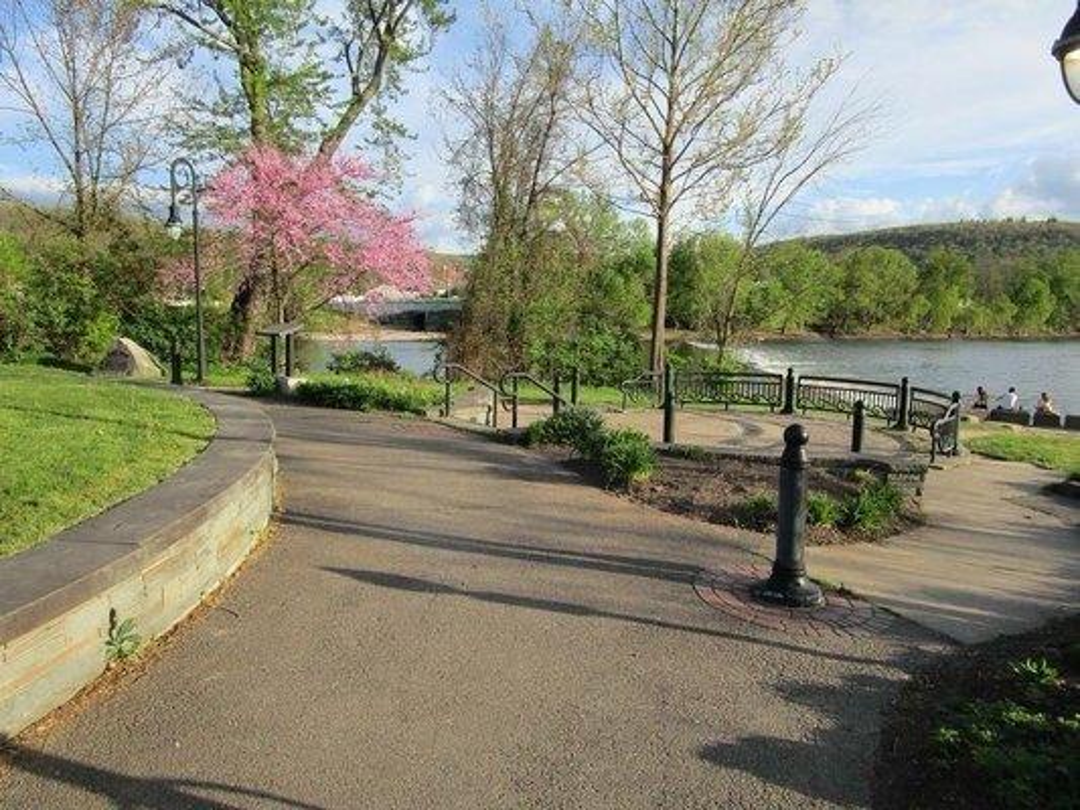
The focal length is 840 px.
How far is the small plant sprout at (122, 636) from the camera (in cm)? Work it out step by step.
Endpoints: (115, 609), (115, 663)
Actual size ≈ 25.2 cm
Size in the image = 663 - 609 = 54 px
Distance = focal length × actual size / size in the image = 840 × 25.2 / 54 = 392.0 cm
